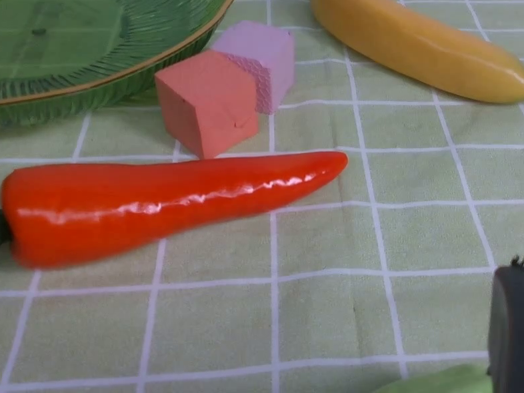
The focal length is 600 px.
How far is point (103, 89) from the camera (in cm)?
29.6
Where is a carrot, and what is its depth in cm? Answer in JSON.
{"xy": [88, 210], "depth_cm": 23.4}
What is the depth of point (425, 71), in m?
0.345
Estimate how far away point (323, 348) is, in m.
0.228
